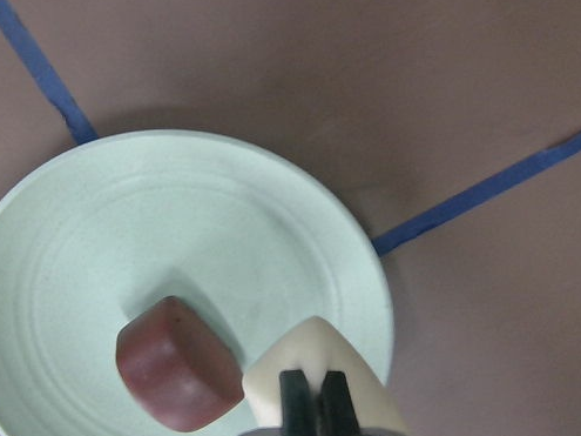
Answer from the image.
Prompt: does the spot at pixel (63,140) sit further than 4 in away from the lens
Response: Yes

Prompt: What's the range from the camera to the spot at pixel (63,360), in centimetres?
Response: About 26.9 cm

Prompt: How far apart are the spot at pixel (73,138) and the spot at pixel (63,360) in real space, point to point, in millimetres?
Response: About 112 mm

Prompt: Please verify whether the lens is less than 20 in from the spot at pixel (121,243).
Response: Yes

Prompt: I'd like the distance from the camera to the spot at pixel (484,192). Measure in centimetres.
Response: About 25.6 cm

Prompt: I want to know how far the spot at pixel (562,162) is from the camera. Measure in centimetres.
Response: About 25.2 cm

